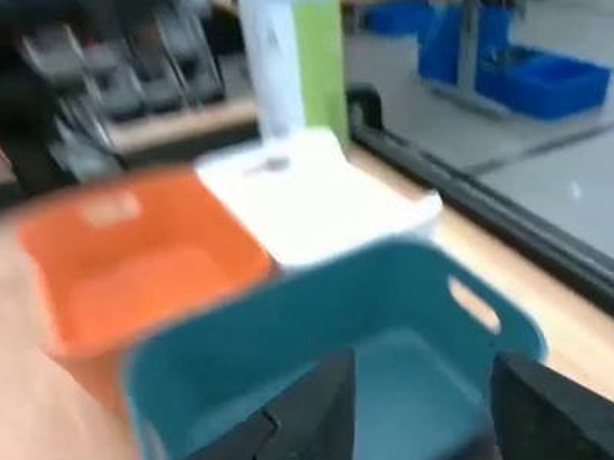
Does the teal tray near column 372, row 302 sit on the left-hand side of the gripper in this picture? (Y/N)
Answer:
Y
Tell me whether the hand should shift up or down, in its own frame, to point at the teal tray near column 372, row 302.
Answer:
Down
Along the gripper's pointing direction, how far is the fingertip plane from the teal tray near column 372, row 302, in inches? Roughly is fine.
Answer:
About 9 inches
